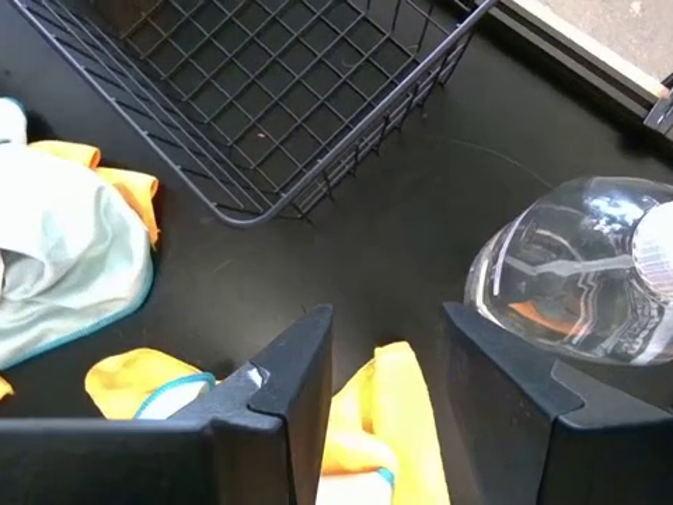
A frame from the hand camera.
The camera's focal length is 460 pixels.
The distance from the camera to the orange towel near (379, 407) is 31.1 cm.
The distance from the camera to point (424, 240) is 34.5 cm.
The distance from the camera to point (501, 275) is 21.7 cm.
